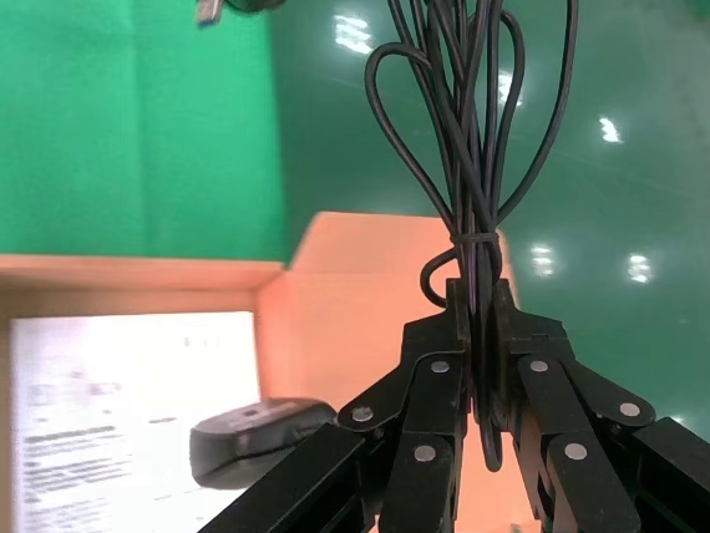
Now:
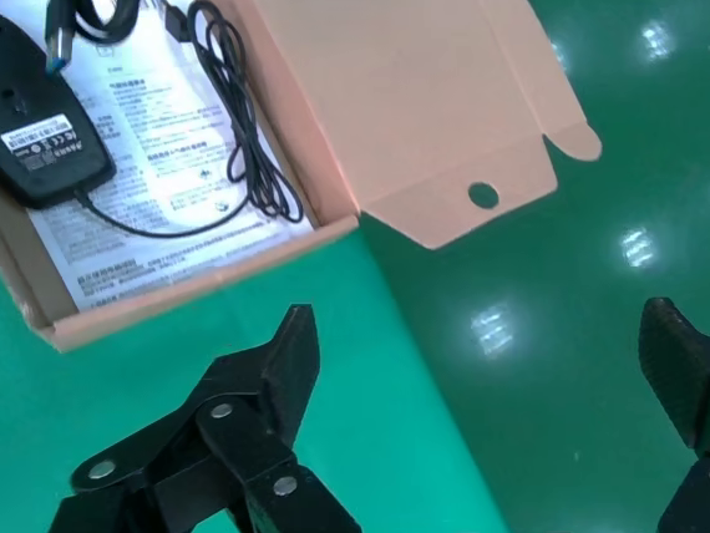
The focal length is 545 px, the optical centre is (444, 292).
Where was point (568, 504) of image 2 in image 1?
out of view
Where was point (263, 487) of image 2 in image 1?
on the gripper
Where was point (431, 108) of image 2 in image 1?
hidden
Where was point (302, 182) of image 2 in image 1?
out of view
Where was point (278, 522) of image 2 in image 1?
on the gripper
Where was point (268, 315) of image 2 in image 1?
out of view
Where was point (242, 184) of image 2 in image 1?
hidden
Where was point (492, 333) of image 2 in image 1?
out of view
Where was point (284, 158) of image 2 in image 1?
hidden
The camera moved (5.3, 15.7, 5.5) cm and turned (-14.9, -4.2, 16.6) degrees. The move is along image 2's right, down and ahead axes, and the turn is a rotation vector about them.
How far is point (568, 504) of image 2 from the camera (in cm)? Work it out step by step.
Same point in image 1: out of view, so can't triangulate
Depth ≈ 44.0 cm
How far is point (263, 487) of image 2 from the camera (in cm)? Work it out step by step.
Same point in image 1: it moves with the camera, so can't triangulate
Depth ≈ 8.3 cm
